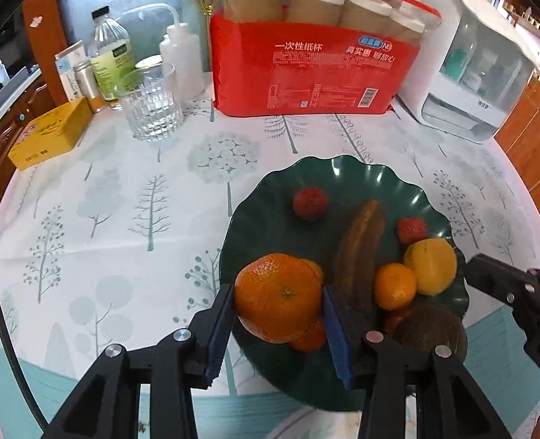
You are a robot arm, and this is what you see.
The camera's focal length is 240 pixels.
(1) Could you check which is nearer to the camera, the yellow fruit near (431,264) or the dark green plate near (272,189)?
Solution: The yellow fruit.
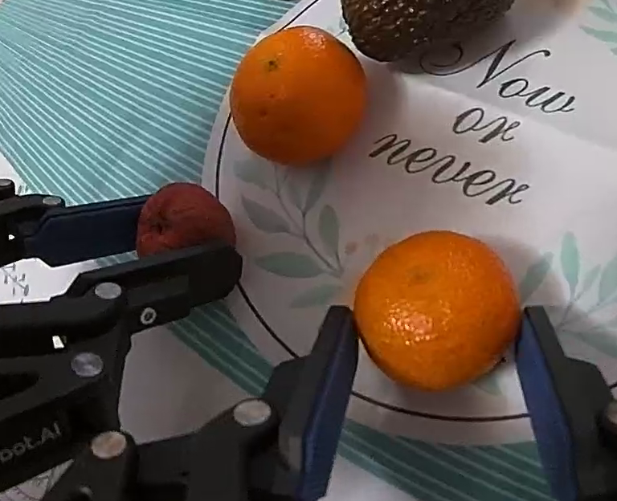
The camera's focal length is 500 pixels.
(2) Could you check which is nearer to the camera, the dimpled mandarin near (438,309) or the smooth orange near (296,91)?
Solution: The dimpled mandarin.
